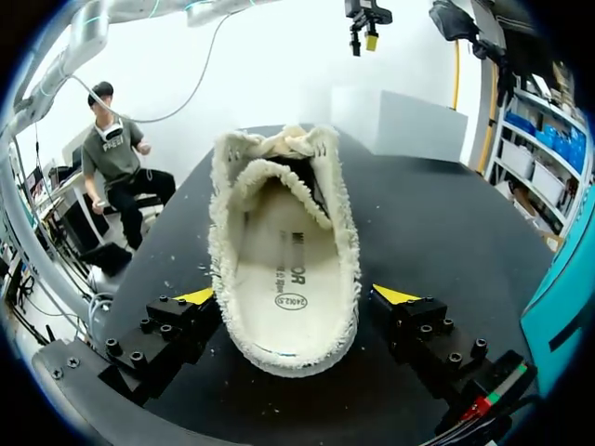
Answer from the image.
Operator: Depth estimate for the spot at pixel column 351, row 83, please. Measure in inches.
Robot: approximately 49.6 inches
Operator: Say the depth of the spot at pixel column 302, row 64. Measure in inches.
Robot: approximately 45.4 inches
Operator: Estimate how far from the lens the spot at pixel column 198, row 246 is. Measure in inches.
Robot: approximately 6.9 inches
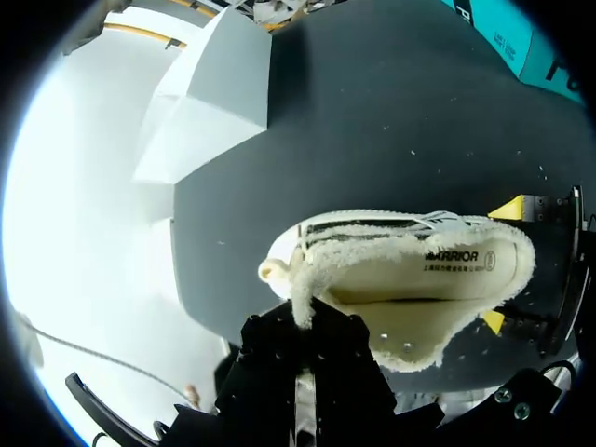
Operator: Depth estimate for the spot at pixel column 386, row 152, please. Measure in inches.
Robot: approximately 7.2 inches
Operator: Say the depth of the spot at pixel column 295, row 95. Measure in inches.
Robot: approximately 9.6 inches
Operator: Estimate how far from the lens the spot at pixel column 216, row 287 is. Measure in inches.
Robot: approximately 13.8 inches
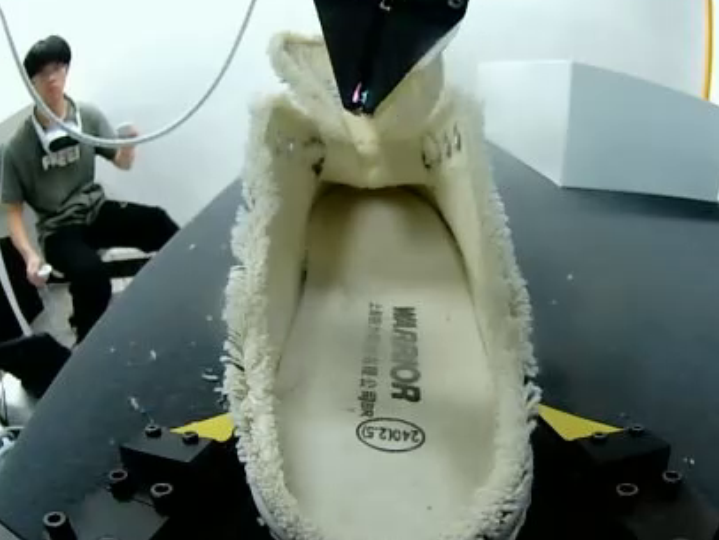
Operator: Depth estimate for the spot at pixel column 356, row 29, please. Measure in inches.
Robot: approximately 3.7 inches
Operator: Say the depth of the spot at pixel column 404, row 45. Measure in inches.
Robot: approximately 3.6 inches
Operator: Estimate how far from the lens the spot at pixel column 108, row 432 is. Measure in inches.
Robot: approximately 4.6 inches
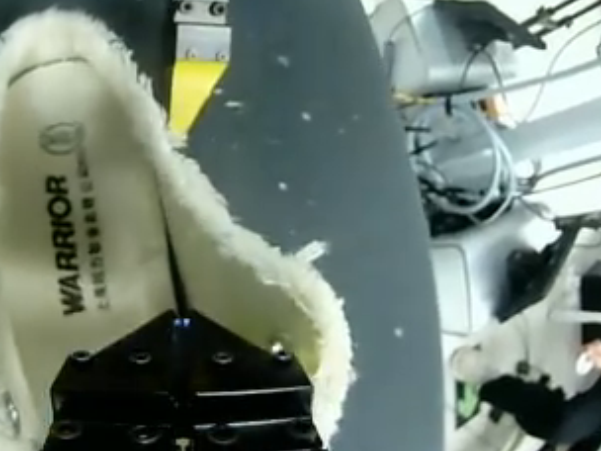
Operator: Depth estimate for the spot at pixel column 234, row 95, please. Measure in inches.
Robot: approximately 7.6 inches
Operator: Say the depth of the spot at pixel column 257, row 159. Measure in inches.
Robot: approximately 7.7 inches
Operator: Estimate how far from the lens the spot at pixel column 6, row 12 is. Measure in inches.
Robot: approximately 5.5 inches
